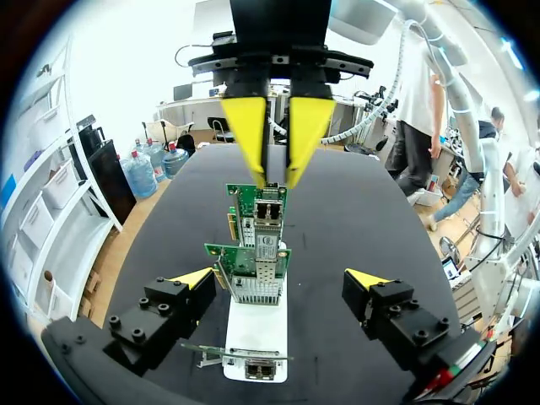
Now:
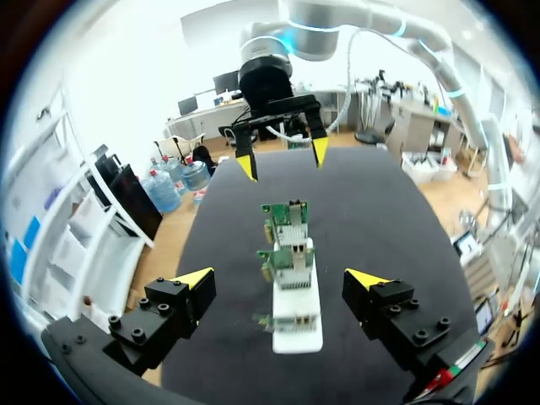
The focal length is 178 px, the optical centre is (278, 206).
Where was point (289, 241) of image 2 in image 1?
[257, 240]
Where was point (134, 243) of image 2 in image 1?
[103, 224]
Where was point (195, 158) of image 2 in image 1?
[179, 145]
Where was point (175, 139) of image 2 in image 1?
[163, 123]
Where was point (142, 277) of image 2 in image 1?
[105, 260]
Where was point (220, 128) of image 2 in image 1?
[209, 119]
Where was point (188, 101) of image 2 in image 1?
[184, 88]
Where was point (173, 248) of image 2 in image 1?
hidden
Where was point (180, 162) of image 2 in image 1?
[163, 148]
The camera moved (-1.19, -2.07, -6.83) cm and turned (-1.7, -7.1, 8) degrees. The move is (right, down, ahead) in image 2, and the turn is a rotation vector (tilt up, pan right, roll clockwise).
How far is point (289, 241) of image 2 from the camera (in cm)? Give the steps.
Same point in image 1: (257, 240)
Lens distortion: small
Without the rotation = (257, 240) rotated by (1.7, 7.1, -8) degrees = (284, 235)
Disparity in y = 235 − 241 = -6 px, too small to triangulate
Estimated depth ≈ 30.2 cm
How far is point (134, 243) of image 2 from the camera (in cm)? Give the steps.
Same point in image 1: (103, 224)
Lens distortion: too large to triangulate
Estimated depth ≈ 119.4 cm
